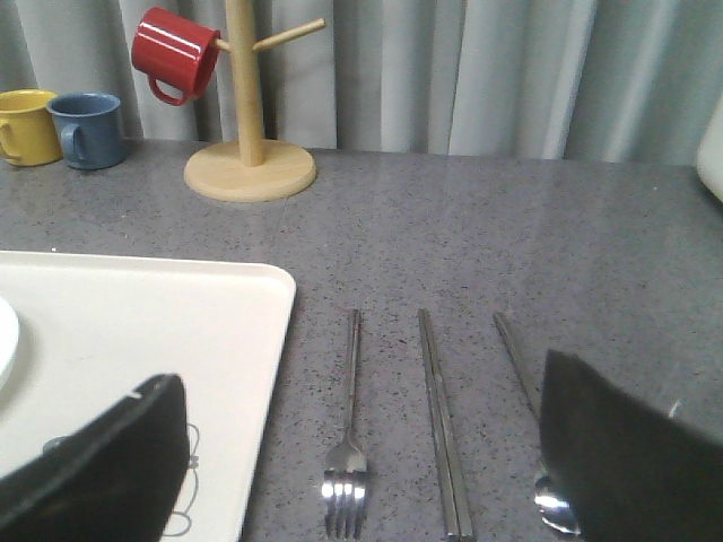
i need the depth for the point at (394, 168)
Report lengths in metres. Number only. 0.673
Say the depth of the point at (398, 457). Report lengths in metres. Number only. 0.335
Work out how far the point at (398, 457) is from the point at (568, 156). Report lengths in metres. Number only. 0.521
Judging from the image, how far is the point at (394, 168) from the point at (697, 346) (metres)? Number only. 0.371
